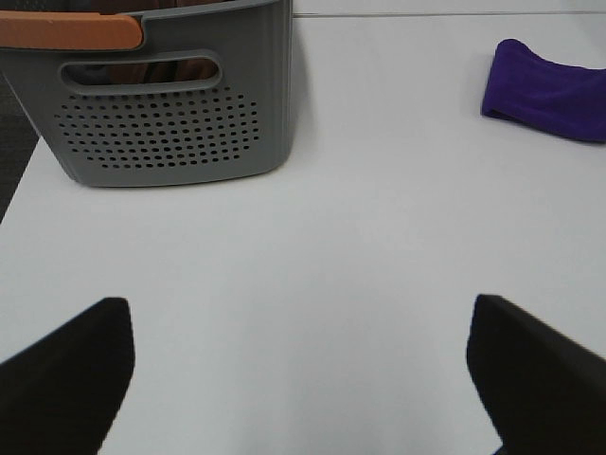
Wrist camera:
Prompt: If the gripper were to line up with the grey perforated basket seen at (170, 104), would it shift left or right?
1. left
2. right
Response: 1

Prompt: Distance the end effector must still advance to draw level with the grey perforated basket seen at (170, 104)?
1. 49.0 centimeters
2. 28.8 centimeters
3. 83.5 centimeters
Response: 2

